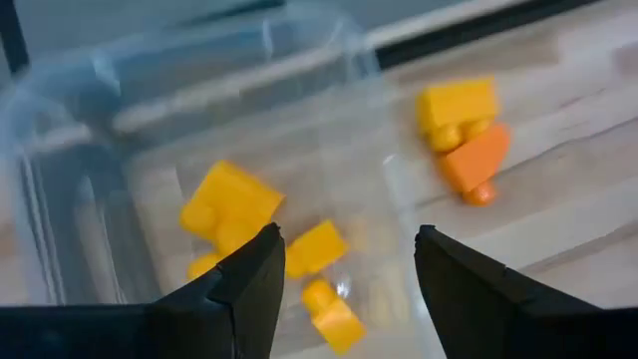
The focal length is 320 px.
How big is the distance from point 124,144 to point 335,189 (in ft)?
0.674

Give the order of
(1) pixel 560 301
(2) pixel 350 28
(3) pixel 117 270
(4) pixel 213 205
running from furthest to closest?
1. (3) pixel 117 270
2. (4) pixel 213 205
3. (2) pixel 350 28
4. (1) pixel 560 301

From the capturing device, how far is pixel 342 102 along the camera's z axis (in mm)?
317

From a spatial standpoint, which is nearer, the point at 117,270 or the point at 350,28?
the point at 350,28

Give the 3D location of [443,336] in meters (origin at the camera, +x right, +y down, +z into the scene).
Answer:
(0.033, 0.041, 0.086)

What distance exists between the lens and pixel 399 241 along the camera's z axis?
0.311 metres

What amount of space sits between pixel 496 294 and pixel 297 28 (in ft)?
0.501

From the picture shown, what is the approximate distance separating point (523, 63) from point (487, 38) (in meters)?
0.045

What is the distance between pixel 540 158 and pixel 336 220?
0.709 ft

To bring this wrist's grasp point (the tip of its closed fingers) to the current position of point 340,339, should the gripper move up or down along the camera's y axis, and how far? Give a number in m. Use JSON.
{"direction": "down", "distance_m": 0.112}

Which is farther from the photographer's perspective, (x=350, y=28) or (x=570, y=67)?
(x=570, y=67)

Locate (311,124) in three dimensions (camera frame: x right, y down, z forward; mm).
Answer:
(-10, -57, 314)

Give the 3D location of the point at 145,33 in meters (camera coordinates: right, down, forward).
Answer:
(-0.175, -0.148, 0.317)

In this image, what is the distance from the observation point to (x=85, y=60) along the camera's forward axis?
0.160 meters

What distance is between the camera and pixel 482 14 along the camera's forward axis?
316 mm

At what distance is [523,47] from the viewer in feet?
1.080

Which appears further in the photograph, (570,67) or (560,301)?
(570,67)

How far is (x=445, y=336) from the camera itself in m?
0.085

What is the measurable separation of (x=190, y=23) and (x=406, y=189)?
27.0 cm

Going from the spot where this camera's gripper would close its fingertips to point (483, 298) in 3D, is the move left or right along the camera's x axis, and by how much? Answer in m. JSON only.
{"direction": "right", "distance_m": 0.024}

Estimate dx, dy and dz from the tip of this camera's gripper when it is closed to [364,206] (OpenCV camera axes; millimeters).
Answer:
(31, 4, 202)

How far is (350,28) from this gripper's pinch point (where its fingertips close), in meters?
0.115

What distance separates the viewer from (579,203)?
0.321 metres

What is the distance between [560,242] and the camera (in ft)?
1.043

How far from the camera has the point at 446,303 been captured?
8.4 cm

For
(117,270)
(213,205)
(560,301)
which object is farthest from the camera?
(117,270)

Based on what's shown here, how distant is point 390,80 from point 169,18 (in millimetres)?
228
